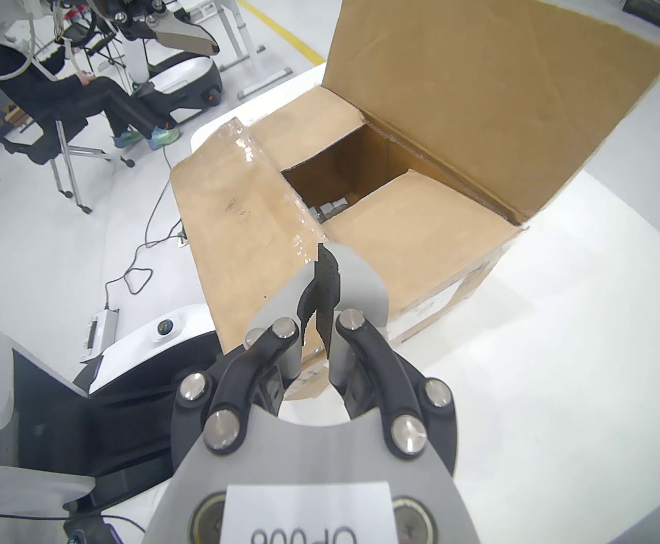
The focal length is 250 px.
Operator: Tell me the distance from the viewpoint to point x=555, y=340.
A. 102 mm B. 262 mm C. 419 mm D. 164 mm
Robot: B.
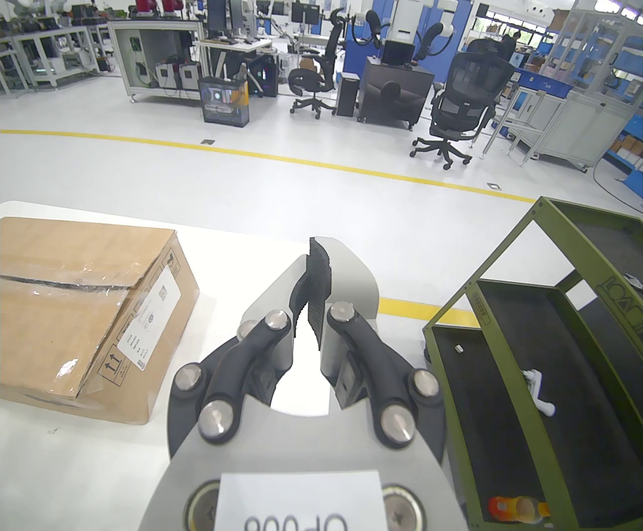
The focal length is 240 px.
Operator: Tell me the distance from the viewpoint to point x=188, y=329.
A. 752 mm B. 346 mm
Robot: B.
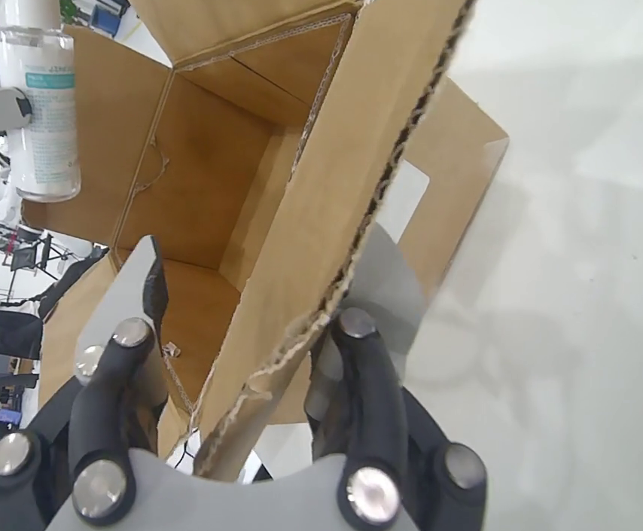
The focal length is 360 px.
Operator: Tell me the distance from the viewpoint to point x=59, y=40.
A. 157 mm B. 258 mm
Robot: A.
